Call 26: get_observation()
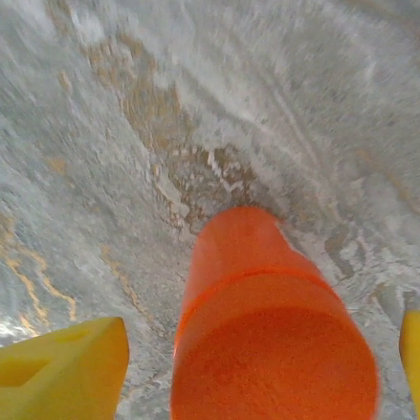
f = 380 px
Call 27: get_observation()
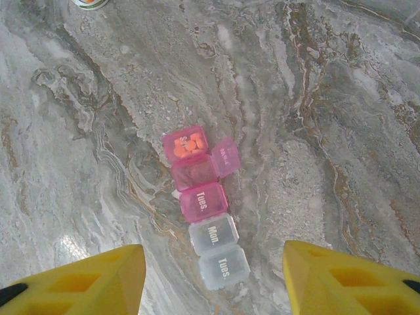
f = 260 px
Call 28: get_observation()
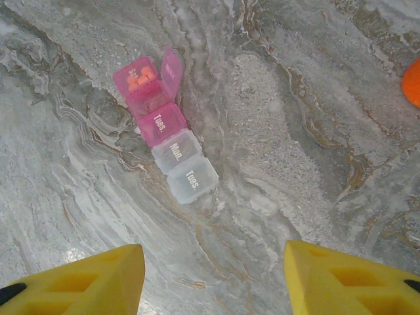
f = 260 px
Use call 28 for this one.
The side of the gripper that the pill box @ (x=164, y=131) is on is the left.
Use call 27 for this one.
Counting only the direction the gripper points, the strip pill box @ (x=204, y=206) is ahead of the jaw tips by 11.8 centimeters.
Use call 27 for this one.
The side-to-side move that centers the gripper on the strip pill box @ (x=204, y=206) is 0.6 centimeters to the left.
